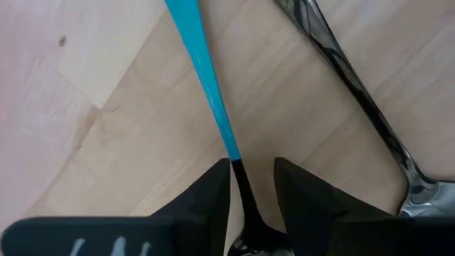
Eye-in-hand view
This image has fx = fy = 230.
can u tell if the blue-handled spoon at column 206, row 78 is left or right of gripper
left
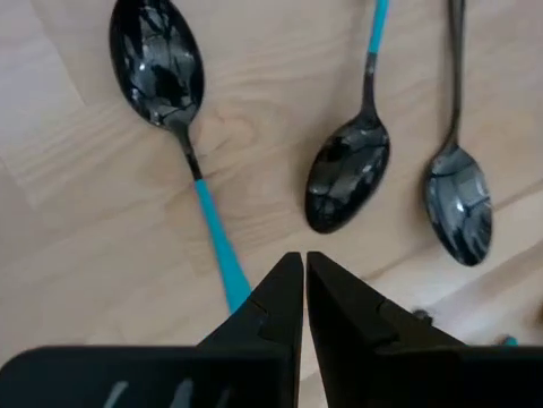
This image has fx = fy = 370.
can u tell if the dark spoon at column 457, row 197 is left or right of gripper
right
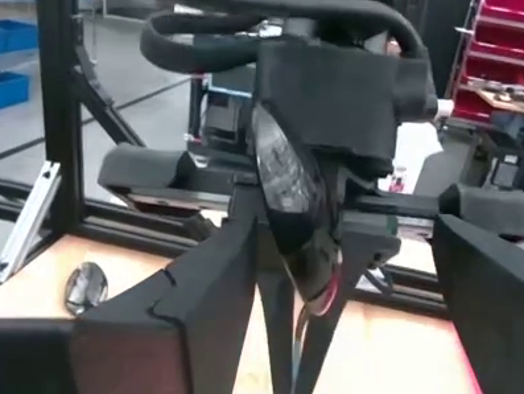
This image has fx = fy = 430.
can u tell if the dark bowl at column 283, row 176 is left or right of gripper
left
